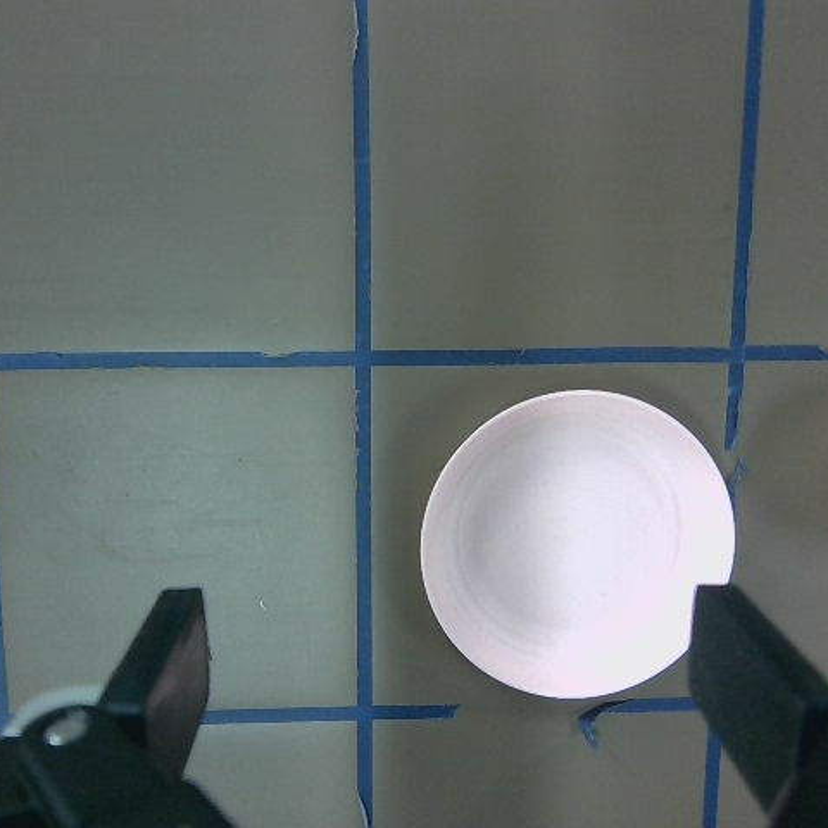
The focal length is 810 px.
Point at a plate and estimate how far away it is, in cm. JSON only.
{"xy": [578, 518], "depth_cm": 52.4}
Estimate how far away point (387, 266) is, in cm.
50.3
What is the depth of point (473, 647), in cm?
51.2
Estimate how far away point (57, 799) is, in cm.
8.6
